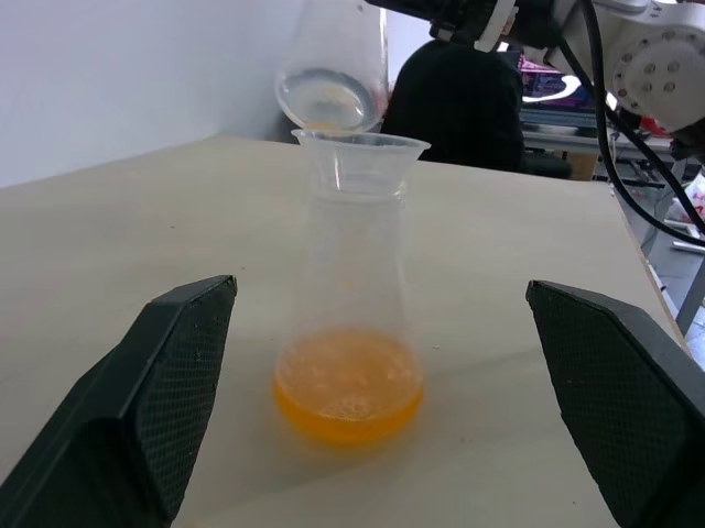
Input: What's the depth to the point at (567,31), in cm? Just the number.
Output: 26.9
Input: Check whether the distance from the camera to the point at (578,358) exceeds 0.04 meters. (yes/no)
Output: yes
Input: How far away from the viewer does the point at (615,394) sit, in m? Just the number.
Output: 0.070
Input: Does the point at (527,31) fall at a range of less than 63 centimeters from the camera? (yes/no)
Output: yes
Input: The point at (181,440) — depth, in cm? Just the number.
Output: 7.0
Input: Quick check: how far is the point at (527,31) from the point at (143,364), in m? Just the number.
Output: 0.299
